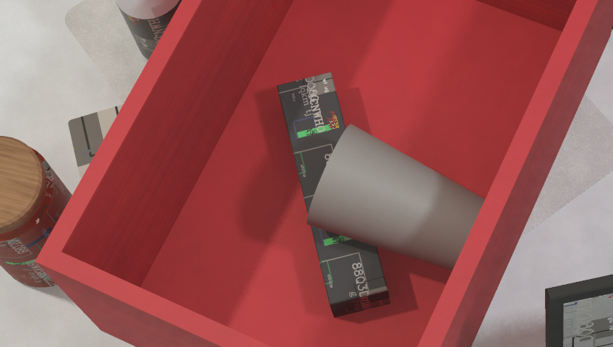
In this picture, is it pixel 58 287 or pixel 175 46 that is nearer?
pixel 175 46

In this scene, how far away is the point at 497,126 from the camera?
3.459ft

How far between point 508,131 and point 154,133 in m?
0.28

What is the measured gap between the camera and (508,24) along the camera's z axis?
1.09m

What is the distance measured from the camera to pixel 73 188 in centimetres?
107.9

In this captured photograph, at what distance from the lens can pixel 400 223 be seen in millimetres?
935

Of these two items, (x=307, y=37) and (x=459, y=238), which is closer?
(x=459, y=238)

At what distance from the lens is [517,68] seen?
107.1cm

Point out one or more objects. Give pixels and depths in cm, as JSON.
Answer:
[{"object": "box", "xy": [311, 152], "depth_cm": 102.5}]

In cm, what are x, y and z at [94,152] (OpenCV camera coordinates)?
(-17.0, -1.7, 108.7)

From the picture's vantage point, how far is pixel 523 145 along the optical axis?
2.845ft

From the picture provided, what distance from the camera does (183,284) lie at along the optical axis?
103.5 centimetres

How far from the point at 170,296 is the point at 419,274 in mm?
189

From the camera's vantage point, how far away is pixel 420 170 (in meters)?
0.95

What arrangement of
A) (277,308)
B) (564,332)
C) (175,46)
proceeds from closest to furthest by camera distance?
(564,332)
(175,46)
(277,308)

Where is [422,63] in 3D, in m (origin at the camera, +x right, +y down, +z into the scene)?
(0.092, -0.088, 1.082)

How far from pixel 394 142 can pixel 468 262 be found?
233 millimetres

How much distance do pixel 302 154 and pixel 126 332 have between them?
0.613 feet
